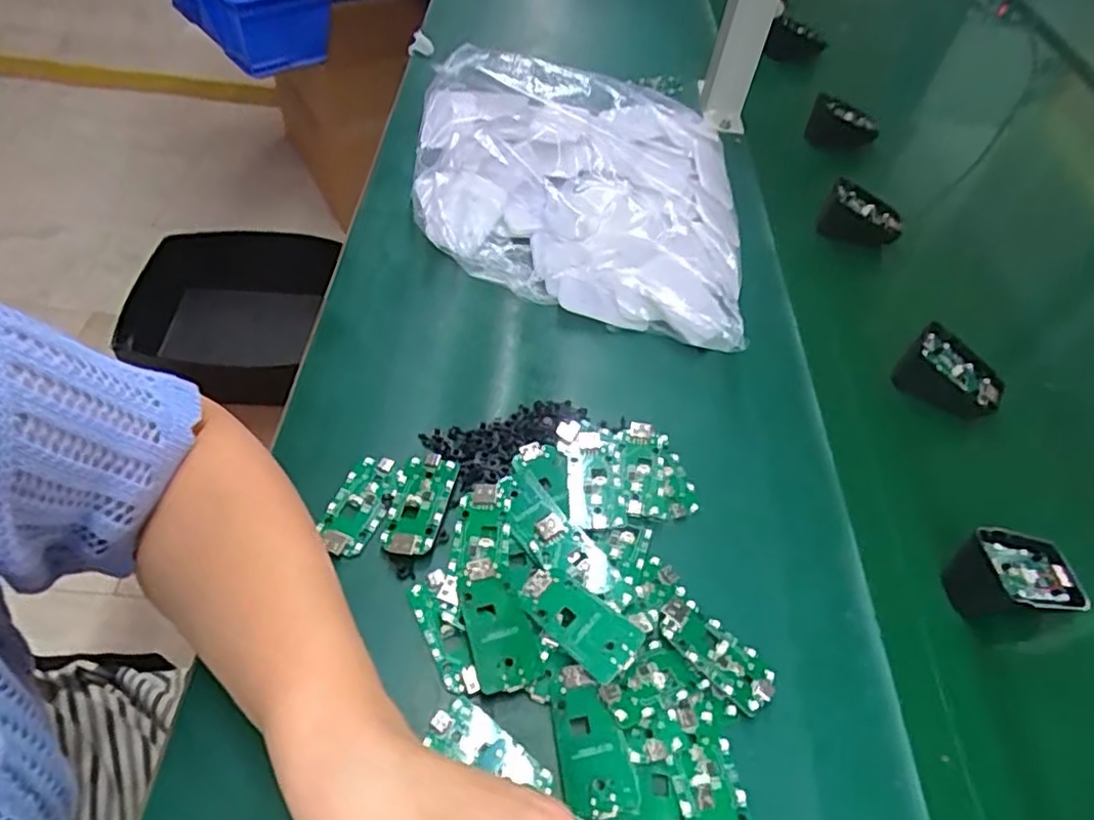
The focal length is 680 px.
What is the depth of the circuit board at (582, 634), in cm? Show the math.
Opposite edges: (530, 576), (629, 666)
Real span ≈ 6.6 cm
Apparent span = √((629 - 530)² + (666 - 576)²) = 134 px
Distance from the camera = focal length · real span / apparent span = 680 · 6.6 / 134 = 33.5 cm
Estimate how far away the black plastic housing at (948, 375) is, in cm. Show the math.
Opposite edges: (909, 346), (994, 412)
Real span ≈ 7.7 cm
Apparent span = √((994 - 909)² + (412 - 346)²) = 108 px
Distance from the camera = focal length · real span / apparent span = 680 · 7.7 / 108 = 48.5 cm
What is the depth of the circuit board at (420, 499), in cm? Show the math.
Opposite edges: (434, 453), (401, 556)
Real span ≈ 6.0 cm
Apparent span = √((434 - 401)² + (556 - 453)²) = 108 px
Distance from the camera = focal length · real span / apparent span = 680 · 6.0 / 108 = 37.8 cm
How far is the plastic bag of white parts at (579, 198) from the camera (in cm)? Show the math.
Opposite edges: (415, 152), (738, 234)
Real span ≈ 26.4 cm
Apparent span = √((738 - 415)² + (234 - 152)²) = 333 px
Distance from the camera = focal length · real span / apparent span = 680 · 26.4 / 333 = 53.9 cm
